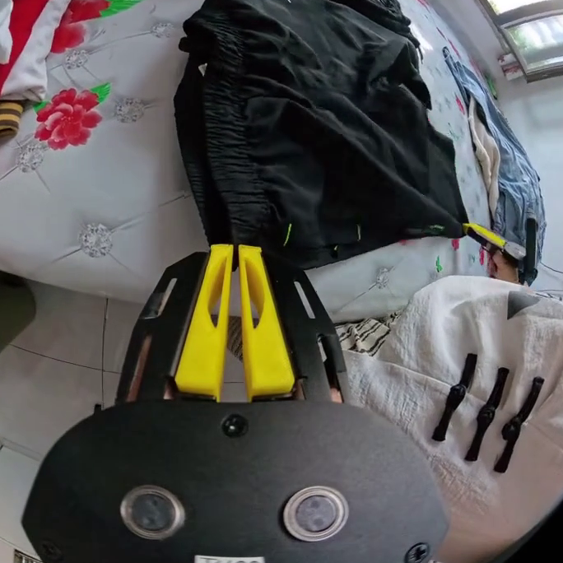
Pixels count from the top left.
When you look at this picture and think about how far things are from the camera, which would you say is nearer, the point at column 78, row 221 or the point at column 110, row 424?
The point at column 110, row 424, by the look of it.

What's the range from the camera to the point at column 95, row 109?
The camera is 13.6 centimeters from the point at column 95, row 109.

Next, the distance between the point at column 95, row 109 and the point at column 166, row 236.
Best guess: 15.7 centimeters.

